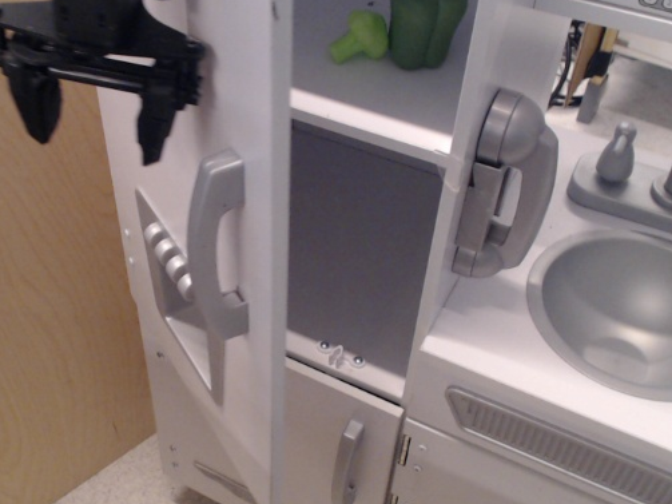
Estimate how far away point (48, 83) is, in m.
0.40
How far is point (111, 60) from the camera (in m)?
0.39
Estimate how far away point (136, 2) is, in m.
0.38
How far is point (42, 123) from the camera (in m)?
0.40
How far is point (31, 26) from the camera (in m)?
0.37
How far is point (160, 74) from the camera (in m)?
0.37
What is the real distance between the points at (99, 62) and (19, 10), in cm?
4.2
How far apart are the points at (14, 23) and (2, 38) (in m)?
0.02
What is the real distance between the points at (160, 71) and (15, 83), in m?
0.07
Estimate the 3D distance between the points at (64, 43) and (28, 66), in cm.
2.5
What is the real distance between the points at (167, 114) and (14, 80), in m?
0.07
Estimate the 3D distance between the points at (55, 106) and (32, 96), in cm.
3.0
